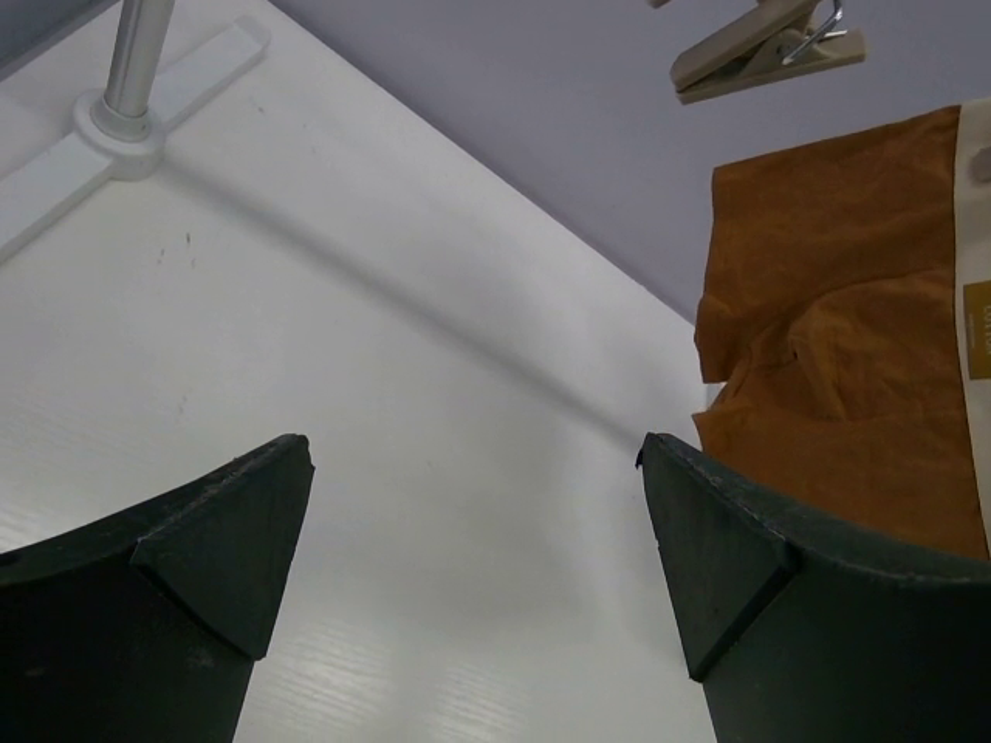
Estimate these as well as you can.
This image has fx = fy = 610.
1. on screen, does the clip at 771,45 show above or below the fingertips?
Above
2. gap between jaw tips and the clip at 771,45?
Around 15.6 centimeters
